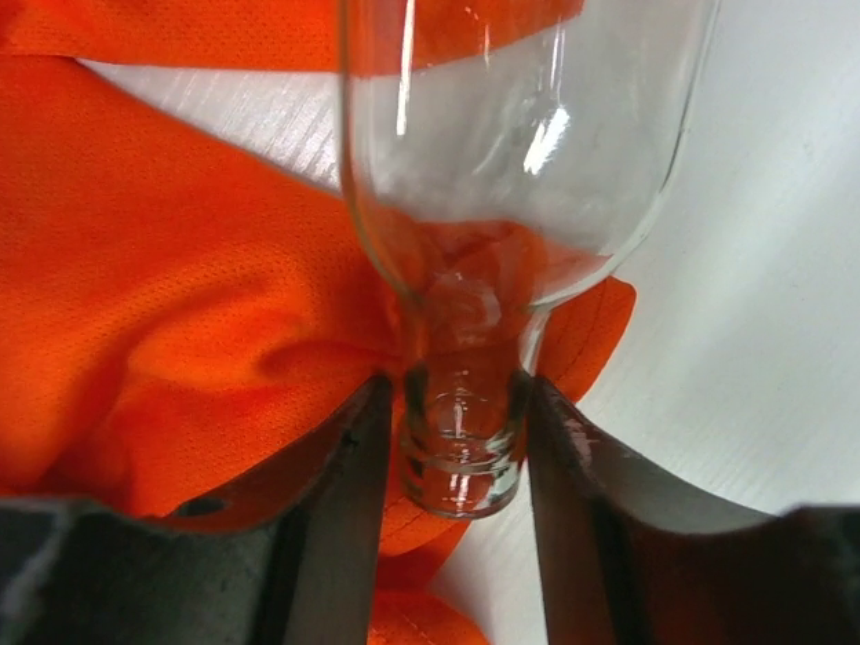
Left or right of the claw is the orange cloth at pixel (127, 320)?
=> The orange cloth? left.
